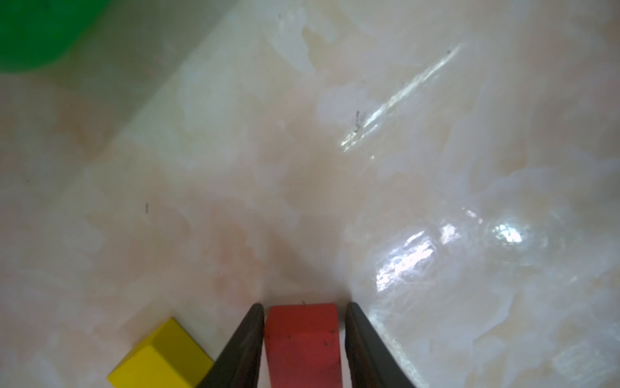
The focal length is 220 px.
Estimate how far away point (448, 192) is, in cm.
8.3
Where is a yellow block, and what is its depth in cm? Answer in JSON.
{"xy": [166, 361], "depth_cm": 9.0}
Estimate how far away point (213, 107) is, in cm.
8.2
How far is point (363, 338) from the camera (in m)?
0.072
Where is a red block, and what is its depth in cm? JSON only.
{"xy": [302, 344], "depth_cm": 8.4}
